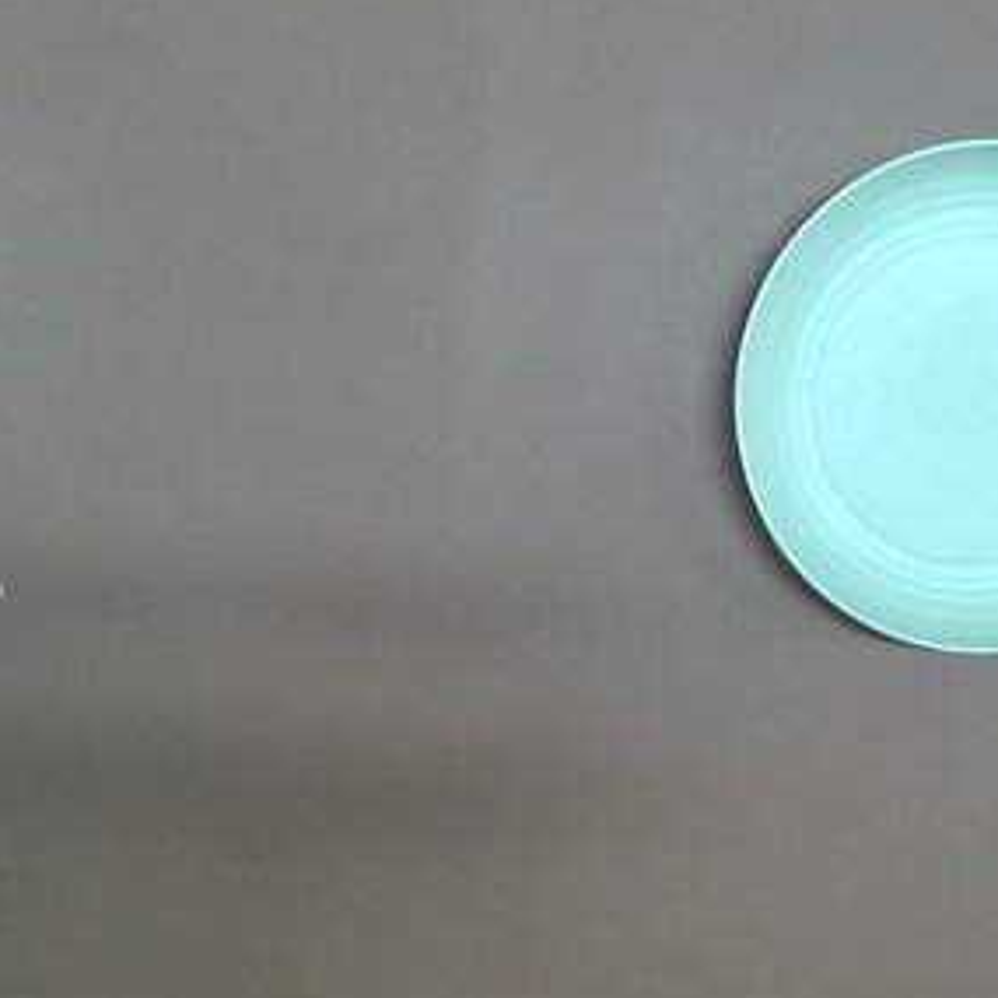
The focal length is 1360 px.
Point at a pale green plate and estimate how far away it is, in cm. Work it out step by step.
Location: (985, 407)
Edges: (989, 141), (989, 649)
Size in the image = 649 - 141 = 508 px
Physical size: about 22.2 cm
Distance from the camera = focal length * physical size / size in the image = 1360 * 22.2 / 508 = 59.4 cm
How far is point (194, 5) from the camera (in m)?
0.587
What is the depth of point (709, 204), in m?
0.599
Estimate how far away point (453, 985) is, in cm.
64.4
